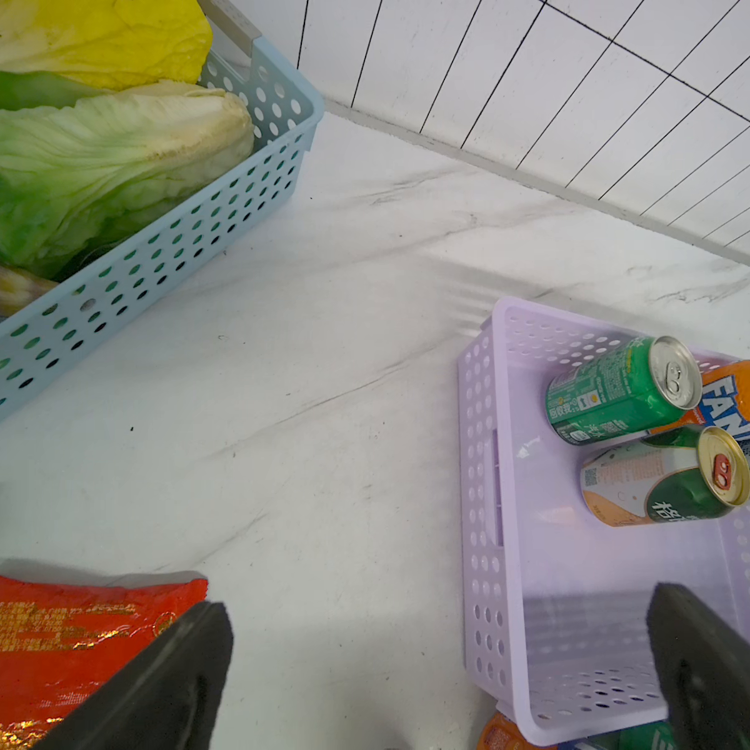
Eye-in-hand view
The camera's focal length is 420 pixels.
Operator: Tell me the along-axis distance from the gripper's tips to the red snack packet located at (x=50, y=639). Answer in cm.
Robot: approx. 6.6 cm
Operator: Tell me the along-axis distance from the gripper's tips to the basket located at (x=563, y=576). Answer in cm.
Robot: approx. 18.1 cm
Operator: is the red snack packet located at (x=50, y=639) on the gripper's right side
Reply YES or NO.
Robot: NO
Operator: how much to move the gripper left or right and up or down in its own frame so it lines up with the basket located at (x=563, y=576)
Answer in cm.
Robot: 12.4 cm right, 21.1 cm down
